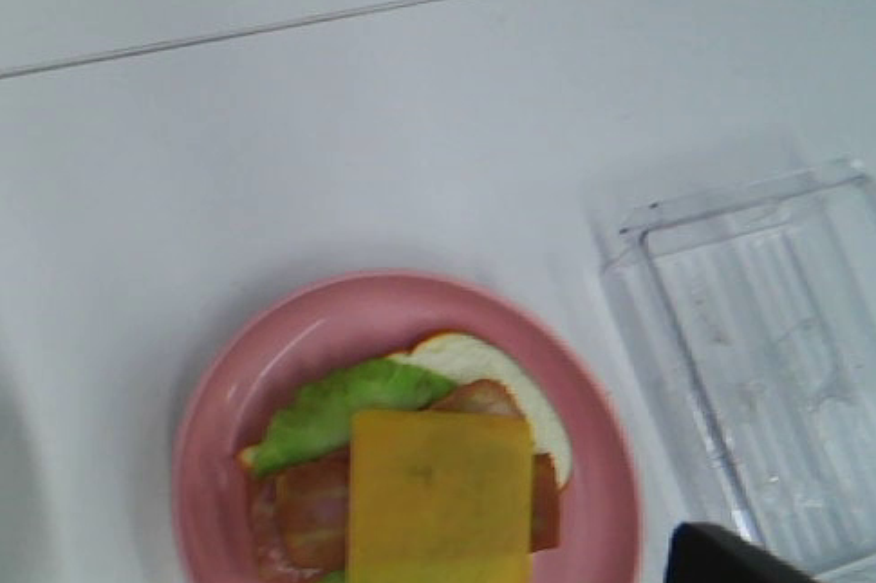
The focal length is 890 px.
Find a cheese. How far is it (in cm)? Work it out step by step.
Position in the image: (443, 479)
Opposite edges: (351, 511), (529, 519)
Span in pixels = √((529 − 351)² + (519 − 511)²) = 178 px
Actual span ≈ 7.8 cm
Distance = focal length × actual span / span in pixels = 890 × 7.8 / 178 = 39.0 cm
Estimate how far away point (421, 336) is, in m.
0.419
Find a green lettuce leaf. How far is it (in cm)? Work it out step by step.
Position in the image: (309, 428)
Opposite edges: (253, 450), (422, 368)
Span in pixels = √((422 − 253)² + (450 − 368)²) = 188 px
Actual span ≈ 8.4 cm
Distance = focal length × actual span / span in pixels = 890 × 8.4 / 188 = 39.8 cm
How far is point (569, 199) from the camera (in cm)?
46.2
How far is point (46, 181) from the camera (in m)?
0.417
